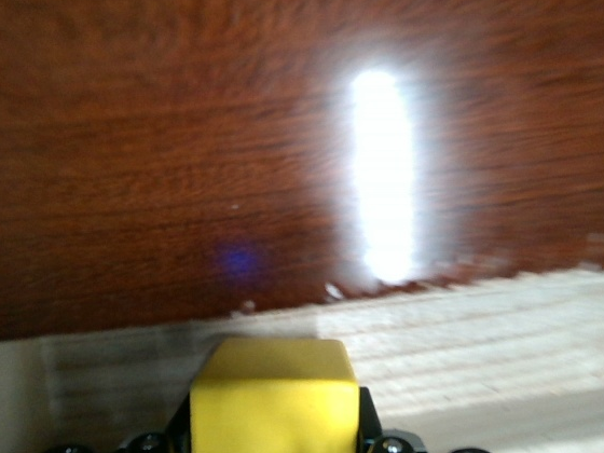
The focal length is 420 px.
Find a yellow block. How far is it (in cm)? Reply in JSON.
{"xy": [276, 401], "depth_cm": 12.3}
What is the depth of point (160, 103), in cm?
9.3
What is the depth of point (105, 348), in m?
0.17
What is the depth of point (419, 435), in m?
0.18
